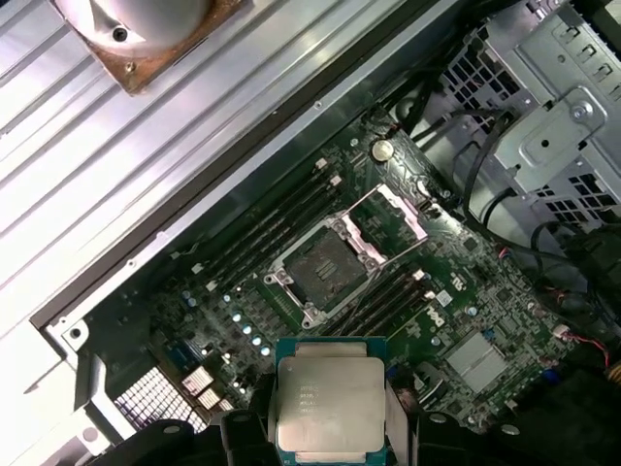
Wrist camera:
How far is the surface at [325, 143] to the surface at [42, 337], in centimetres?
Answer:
I'd say 26.8 centimetres.
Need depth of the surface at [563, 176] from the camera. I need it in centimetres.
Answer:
32.5 centimetres.
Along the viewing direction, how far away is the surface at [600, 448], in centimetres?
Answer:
Roughly 27.2 centimetres from the viewpoint.
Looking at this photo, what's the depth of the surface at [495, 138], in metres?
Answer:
Looks like 0.295 metres.
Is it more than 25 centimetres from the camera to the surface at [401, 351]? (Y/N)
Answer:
Y
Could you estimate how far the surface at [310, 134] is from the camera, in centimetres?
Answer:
The depth is 29.9 centimetres.
